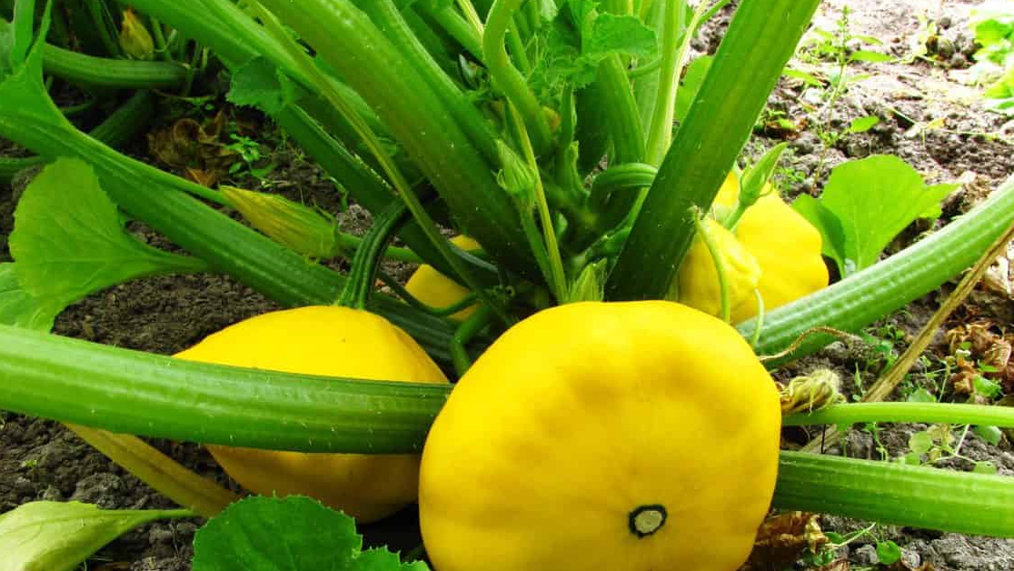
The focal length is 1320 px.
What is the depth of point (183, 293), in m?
0.869
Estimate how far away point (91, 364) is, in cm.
56.3
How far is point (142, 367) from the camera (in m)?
0.571
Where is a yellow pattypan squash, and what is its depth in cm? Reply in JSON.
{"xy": [600, 470], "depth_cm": 58.0}
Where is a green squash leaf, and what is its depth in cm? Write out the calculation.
Location: (78, 239)
Endpoints: (18, 210), (203, 270)
Apparent size = √((203 − 18)² + (270 − 210)²) = 194 px
Actual size ≈ 10.2 cm
Distance from the camera = focal length × actual size / apparent size = 1320 × 10.2 / 194 = 69.4 cm
